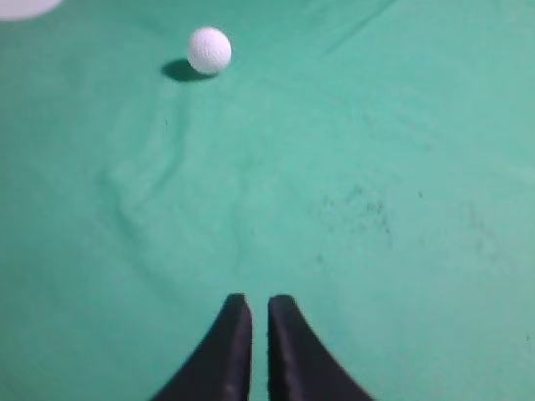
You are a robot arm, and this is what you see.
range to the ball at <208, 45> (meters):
0.422
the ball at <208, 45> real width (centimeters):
3.8
